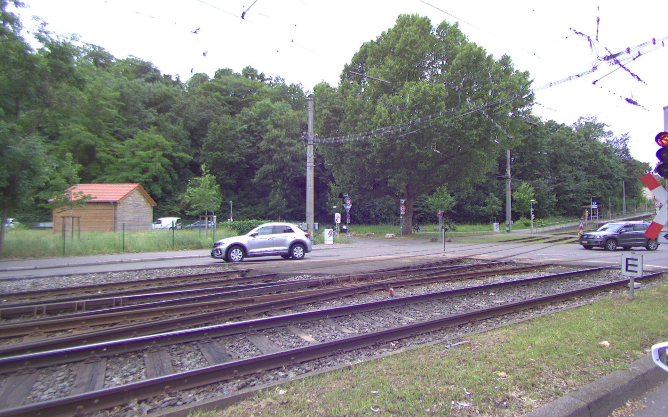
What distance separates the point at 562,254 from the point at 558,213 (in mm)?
52402

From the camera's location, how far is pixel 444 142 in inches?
1205

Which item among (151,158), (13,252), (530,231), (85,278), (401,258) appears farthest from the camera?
(151,158)

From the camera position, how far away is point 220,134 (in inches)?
1988

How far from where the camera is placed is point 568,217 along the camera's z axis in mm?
60469

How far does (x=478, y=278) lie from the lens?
10103mm

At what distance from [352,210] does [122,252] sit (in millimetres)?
43548

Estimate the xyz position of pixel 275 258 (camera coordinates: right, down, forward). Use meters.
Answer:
(-2.54, 1.89, 14.32)

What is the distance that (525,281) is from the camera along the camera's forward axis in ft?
30.4

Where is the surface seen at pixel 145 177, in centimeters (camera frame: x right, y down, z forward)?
(-2649, -442, 4749)

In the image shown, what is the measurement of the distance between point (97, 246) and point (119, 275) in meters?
11.4

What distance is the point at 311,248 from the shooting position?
15.0 meters

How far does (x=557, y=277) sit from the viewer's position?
33.0 feet

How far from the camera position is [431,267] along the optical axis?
1204 cm

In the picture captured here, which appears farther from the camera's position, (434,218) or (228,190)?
(434,218)

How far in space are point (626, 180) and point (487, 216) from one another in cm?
4453

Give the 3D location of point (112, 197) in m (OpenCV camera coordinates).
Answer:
(-19.84, -1.10, 30.27)

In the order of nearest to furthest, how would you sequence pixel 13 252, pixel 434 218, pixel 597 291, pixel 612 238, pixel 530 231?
pixel 597 291 < pixel 13 252 < pixel 612 238 < pixel 530 231 < pixel 434 218

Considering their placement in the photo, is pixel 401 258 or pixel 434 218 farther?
pixel 434 218

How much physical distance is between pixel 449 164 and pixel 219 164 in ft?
107

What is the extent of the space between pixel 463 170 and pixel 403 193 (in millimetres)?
7182

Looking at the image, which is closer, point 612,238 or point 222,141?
point 612,238

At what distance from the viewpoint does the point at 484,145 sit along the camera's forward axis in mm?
31687
